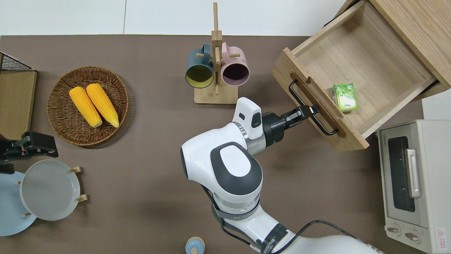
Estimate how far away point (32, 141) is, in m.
0.43
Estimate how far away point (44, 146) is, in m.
0.45
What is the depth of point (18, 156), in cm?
44.0
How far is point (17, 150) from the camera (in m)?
0.43
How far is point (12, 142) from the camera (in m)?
0.42
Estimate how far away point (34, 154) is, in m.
0.46
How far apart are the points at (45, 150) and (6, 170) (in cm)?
10.2
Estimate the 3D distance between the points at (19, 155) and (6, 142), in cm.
4.0
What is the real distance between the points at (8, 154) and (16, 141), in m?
0.03
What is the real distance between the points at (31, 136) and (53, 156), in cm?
8.7
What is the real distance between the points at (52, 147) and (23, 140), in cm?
5.0
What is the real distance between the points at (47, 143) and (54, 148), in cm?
1.6
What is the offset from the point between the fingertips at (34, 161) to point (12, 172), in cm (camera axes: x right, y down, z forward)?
-3.6, 2.3, -1.0
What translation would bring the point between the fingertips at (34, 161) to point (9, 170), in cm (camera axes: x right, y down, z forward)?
-3.7, 1.8, -1.6
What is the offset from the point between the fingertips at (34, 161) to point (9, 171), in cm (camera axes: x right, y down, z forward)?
-3.6, 1.9, -1.7
